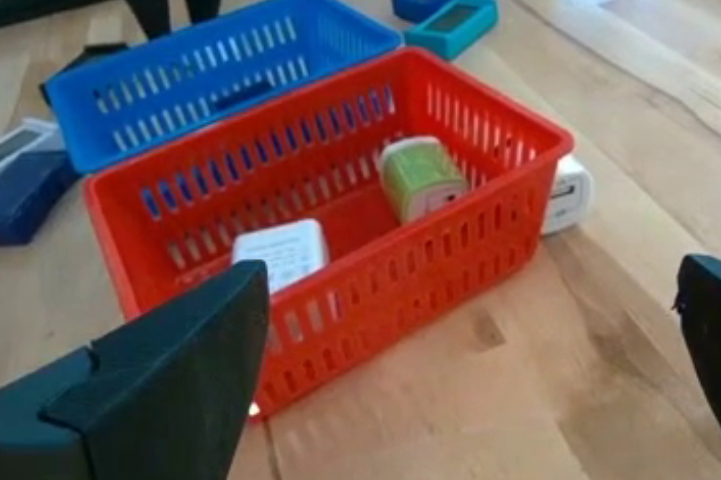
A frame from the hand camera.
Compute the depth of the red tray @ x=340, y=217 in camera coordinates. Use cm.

30.9

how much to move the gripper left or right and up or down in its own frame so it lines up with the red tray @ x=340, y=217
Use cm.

left: 5.1; down: 6.7

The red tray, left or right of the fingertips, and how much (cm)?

left: 5.1

